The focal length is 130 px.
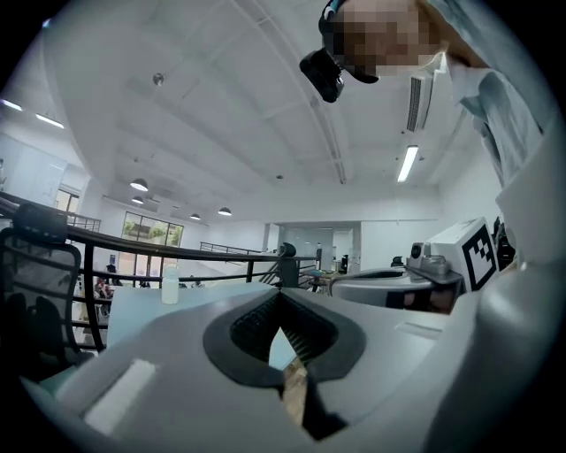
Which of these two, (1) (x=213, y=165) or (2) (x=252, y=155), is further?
(1) (x=213, y=165)

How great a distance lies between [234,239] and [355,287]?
5925 mm

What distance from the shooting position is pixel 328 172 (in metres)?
3.86

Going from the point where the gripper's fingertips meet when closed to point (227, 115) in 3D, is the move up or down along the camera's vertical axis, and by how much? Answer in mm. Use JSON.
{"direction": "up", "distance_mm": 2288}

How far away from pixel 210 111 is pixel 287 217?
3.77 meters

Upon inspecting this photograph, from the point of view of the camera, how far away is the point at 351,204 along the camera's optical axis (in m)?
3.78

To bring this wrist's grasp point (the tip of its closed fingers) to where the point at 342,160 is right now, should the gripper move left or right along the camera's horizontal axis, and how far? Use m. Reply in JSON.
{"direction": "right", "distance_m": 1.519}

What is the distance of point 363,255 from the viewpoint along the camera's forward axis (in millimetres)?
3341

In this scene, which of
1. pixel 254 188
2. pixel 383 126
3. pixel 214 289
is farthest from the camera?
pixel 254 188

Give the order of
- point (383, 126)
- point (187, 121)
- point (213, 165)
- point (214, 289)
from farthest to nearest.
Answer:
point (213, 165)
point (187, 121)
point (383, 126)
point (214, 289)

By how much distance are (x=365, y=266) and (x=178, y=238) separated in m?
7.49

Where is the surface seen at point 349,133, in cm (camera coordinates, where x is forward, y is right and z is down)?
(225.6, 143.0, -186.5)

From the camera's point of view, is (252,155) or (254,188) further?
(254,188)

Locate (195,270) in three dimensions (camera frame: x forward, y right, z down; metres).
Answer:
(5.257, -3.826, 2.096)

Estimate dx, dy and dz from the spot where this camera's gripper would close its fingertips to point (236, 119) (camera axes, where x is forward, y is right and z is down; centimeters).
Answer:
(221.8, -92.3, -224.7)

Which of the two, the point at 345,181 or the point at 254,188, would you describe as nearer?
the point at 345,181

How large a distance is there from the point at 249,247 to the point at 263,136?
3.94 meters

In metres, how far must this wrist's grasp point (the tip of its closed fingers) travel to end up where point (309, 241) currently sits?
5.38

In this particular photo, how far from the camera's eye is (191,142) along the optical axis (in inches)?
113.07

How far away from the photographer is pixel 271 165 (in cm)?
390.8

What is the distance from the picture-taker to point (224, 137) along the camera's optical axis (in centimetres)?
283.0

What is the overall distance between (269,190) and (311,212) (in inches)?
79.23

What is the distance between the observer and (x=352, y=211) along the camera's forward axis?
3.73 m

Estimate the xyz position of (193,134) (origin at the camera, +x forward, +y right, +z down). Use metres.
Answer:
(2.612, -2.159, -2.239)

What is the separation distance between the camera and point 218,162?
12.443 ft

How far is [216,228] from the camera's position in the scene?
6.08 meters

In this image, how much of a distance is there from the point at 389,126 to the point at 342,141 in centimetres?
100.0
